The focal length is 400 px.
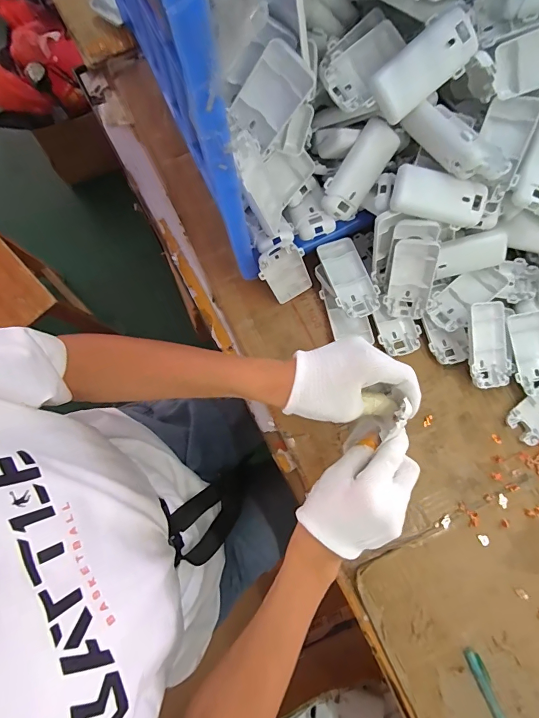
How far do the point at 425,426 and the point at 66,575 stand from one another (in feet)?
1.237

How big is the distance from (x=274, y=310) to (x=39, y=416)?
0.911ft

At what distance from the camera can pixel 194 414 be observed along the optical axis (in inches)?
21.75

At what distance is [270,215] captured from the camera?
15.97 inches

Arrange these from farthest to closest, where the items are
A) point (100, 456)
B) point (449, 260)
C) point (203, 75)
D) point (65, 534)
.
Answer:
point (449, 260), point (100, 456), point (65, 534), point (203, 75)

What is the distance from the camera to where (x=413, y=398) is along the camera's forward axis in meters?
0.355

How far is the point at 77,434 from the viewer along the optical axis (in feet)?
1.253

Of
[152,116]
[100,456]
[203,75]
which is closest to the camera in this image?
[203,75]

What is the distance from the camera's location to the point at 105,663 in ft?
0.829

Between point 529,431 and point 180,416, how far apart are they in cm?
43.6

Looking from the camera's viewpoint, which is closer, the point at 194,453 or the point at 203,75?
the point at 203,75

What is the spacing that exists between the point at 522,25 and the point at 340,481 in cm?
43.5

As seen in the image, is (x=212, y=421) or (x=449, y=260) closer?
(x=449, y=260)

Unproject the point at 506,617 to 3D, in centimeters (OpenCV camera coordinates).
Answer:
(25.5, 27.8, 42.5)

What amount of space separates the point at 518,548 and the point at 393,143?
44.8 centimetres

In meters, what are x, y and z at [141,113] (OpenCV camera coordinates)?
(-0.166, -0.317, 0.511)

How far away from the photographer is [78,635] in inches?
9.70

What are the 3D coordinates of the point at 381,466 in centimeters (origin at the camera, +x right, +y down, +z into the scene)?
(9.7, 9.3, 34.2)

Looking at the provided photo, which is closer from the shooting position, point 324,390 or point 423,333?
point 324,390

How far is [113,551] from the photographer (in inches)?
12.44

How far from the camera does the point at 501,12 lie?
359 millimetres

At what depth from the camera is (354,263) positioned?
1.509 ft

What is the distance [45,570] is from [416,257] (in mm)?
423
